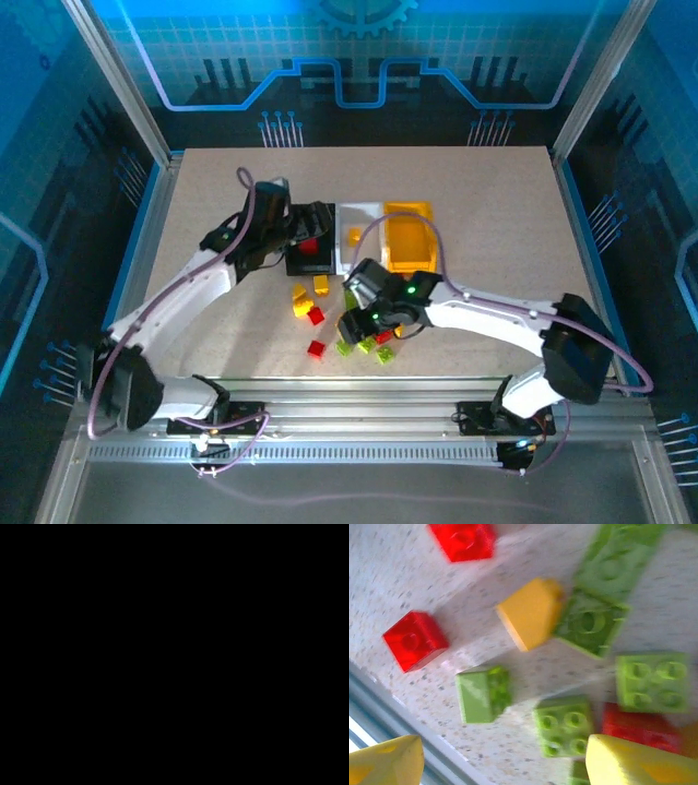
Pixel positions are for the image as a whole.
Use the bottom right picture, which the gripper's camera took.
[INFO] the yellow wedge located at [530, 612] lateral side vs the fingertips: right
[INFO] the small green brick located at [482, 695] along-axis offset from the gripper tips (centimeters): 6
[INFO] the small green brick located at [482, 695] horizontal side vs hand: left
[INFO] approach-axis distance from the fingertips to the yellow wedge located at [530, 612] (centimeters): 7
